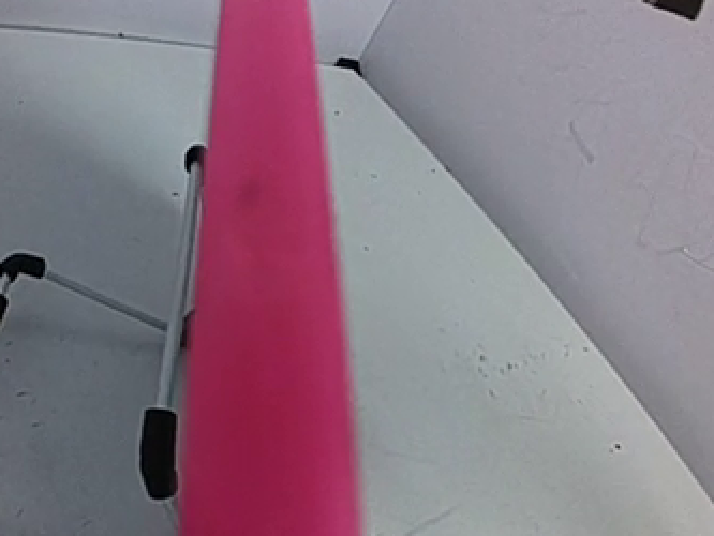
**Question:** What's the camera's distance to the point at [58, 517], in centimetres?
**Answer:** 28.0 centimetres

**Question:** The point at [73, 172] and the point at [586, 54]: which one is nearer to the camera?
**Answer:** the point at [73, 172]

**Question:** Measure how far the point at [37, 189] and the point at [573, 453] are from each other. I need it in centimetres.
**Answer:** 40.2 centimetres

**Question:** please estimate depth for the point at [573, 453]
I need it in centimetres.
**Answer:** 49.2 centimetres

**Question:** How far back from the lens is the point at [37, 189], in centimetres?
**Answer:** 42.4 centimetres

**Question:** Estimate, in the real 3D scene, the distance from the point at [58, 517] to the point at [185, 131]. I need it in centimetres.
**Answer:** 35.1 centimetres

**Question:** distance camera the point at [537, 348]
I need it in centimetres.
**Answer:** 57.1 centimetres

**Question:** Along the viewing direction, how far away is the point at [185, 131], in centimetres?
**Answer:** 55.7 centimetres

